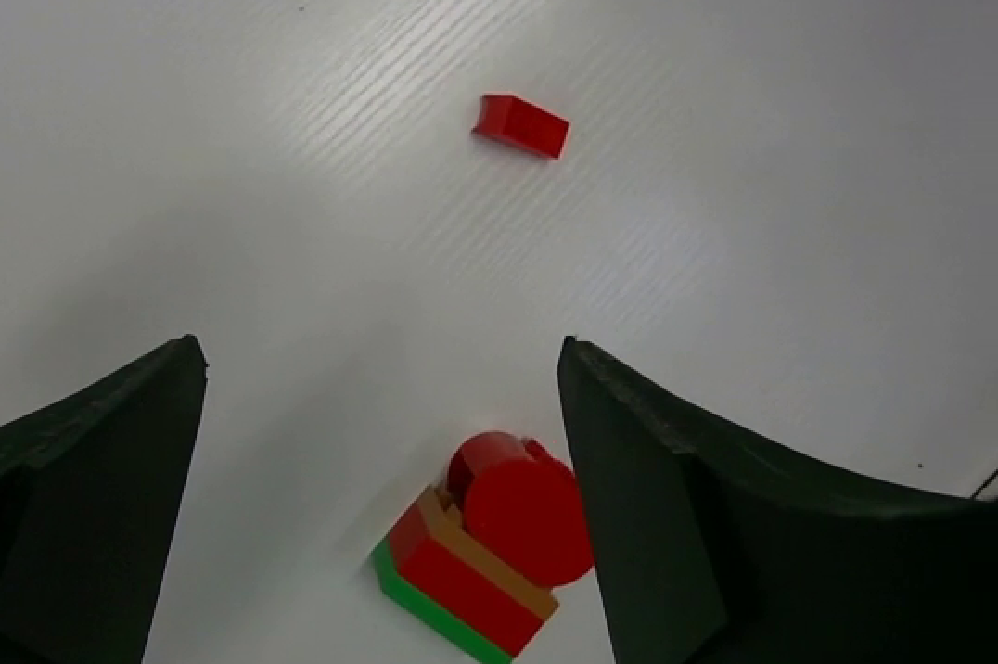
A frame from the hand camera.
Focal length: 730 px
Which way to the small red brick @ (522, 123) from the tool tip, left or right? Right.
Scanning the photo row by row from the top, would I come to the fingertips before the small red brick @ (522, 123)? No.
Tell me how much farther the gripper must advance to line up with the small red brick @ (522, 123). 14.1 centimetres.
